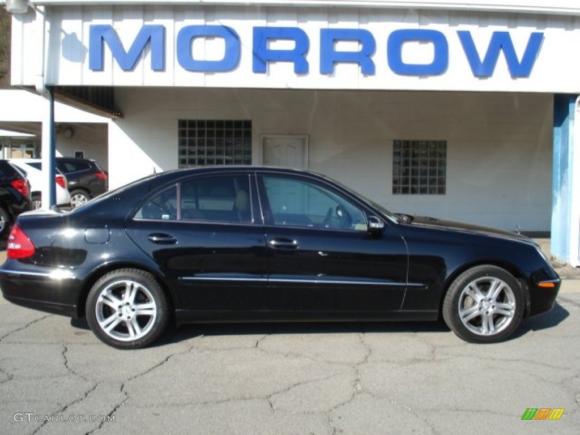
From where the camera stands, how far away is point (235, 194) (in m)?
4.93

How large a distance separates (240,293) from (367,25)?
4.82m

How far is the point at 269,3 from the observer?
758cm

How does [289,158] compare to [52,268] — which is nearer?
[52,268]

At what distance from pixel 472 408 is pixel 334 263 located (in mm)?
1591

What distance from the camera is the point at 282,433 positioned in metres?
3.37

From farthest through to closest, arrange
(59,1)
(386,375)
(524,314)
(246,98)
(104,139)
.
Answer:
1. (104,139)
2. (246,98)
3. (59,1)
4. (524,314)
5. (386,375)

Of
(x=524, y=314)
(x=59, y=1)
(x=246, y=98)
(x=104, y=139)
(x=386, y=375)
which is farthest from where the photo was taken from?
(x=104, y=139)

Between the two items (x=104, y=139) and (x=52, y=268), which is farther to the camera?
(x=104, y=139)

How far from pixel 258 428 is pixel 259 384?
0.69m

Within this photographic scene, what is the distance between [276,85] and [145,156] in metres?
4.90

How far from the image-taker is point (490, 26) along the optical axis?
796 centimetres

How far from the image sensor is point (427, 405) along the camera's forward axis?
3764mm

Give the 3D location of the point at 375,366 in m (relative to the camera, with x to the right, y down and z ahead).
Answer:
(0.68, 1.18, 4.46)

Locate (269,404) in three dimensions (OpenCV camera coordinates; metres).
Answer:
(-0.13, 1.25, 3.76)

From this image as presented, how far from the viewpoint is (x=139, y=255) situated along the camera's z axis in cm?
466

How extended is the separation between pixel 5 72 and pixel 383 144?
30.5 metres

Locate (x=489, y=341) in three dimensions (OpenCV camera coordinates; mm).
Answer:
(1766, 1100, 4980)

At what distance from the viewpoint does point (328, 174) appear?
11.9 metres

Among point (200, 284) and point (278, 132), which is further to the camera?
point (278, 132)

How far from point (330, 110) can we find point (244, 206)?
7289 millimetres

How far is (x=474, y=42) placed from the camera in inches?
313

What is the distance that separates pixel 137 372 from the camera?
4.30 metres
